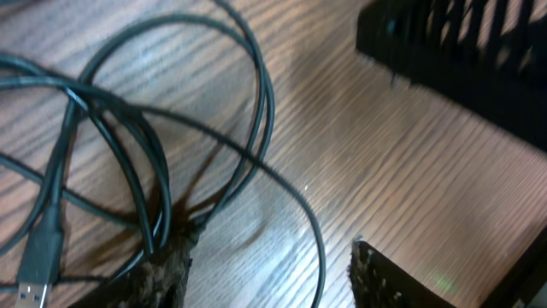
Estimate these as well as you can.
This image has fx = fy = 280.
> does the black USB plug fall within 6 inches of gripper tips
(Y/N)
Y
